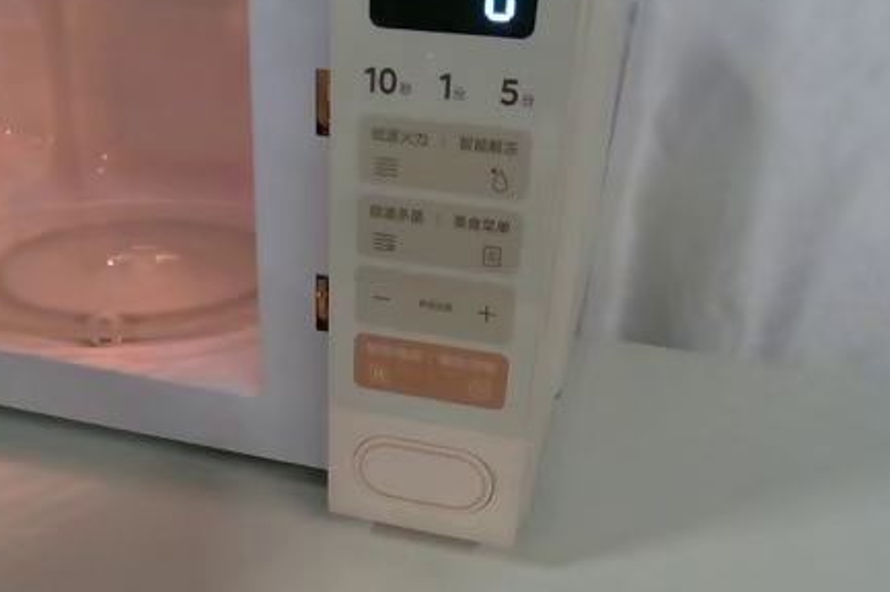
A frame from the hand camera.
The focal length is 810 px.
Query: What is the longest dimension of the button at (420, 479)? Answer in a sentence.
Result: At full length, the button at (420, 479) measures close to 5.8 cm.
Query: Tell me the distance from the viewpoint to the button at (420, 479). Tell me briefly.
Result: The camera depth at the button at (420, 479) is 32.8 cm.
